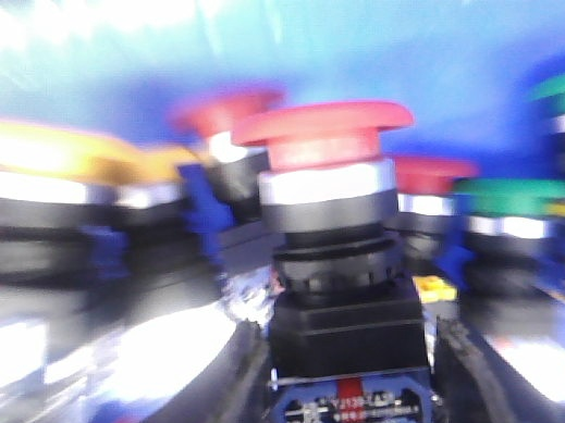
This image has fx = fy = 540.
So how long's the red button near <320, 135>?
Answer:
3.4 cm
Planning a pinch grasp on the red button near <320, 135>: how wide is it?
Answer:
1.2 cm
